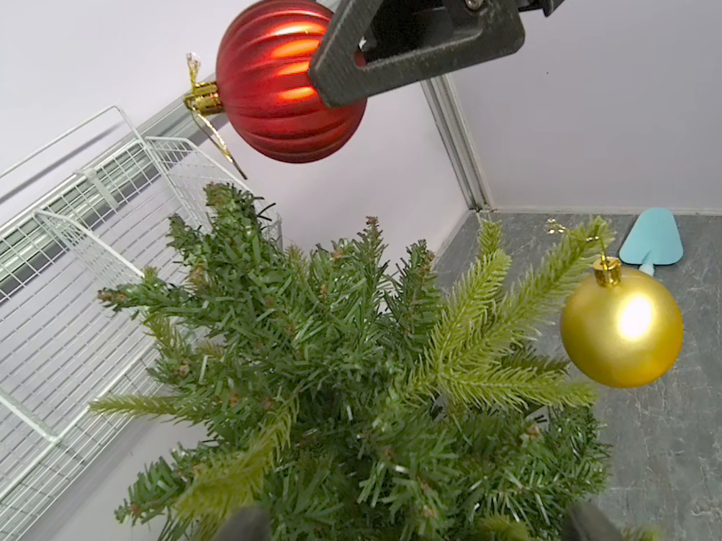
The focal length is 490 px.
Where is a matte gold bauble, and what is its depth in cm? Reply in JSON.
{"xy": [622, 316], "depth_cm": 23.4}
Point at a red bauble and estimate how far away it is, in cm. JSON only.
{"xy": [286, 125], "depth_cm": 16.8}
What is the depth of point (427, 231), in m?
0.839
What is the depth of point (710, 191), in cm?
64.3
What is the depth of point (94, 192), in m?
0.443
